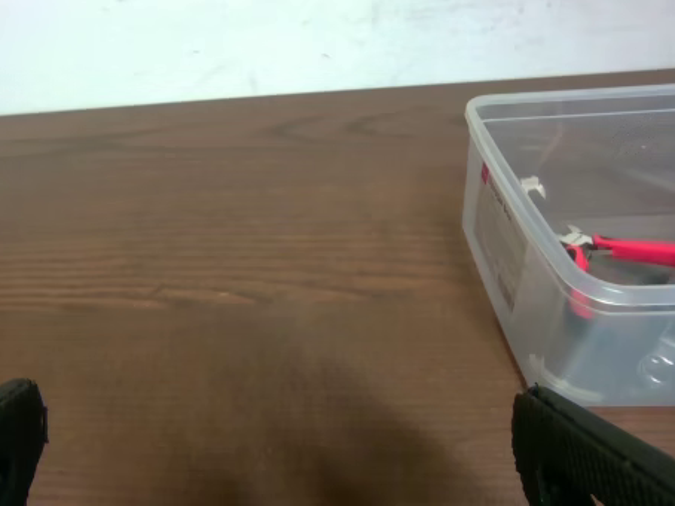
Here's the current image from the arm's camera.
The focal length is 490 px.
(1) After a 7 inches push forward along its pointing axis, is the end effector still shy of the container at x=608, y=161?
Solution: yes
(2) What's the lateral misalignment of the container at x=608, y=161 relative to the jaws? In inches, please.
Solution: 9 to the right
